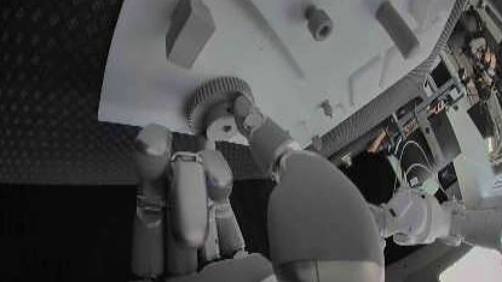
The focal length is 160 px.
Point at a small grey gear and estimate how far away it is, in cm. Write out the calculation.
Position in the image: (215, 92)
Opposite edges: (187, 118), (243, 81)
Apparent size = sqrt((243 - 187)^2 + (118 - 81)^2) = 67 px
Actual size ≈ 4.8 cm
Depth = focal length * actual size / apparent size = 160 * 4.8 / 67 = 11.5 cm
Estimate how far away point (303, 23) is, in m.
0.082
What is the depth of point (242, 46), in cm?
9.9
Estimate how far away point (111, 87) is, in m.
0.079
